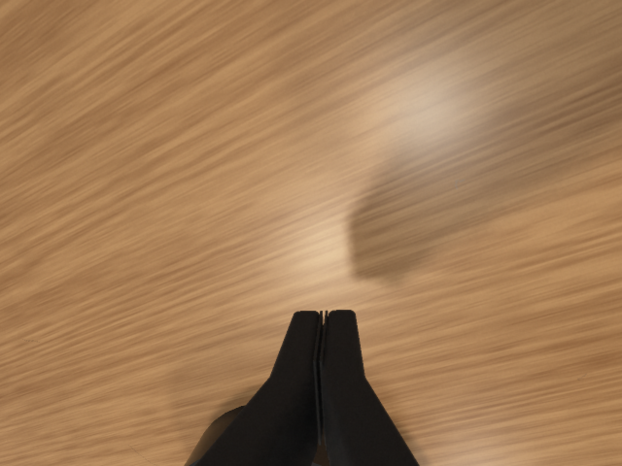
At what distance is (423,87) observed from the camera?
0.13 meters

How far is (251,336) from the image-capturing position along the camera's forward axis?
18.4 centimetres

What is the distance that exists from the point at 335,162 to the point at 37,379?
179mm

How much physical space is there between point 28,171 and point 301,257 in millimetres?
104

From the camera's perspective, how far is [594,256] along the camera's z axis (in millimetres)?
135

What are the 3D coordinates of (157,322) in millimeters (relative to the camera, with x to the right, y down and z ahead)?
(-60, 35, 194)

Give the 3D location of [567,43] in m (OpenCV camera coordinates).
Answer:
(0.064, -0.048, 0.115)

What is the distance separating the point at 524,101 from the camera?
0.406 ft

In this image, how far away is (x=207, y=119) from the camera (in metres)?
0.15

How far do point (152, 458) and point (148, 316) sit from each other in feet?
0.27

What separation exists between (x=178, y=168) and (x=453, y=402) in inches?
4.99

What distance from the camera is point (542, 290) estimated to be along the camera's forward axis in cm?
14.4

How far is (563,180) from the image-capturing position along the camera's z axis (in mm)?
129

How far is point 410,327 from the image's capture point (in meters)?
0.16

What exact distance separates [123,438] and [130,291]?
0.09m

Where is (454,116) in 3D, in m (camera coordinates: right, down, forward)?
(0.040, -0.032, 0.130)

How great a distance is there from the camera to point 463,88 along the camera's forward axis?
0.13 m

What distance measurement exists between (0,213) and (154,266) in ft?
0.21
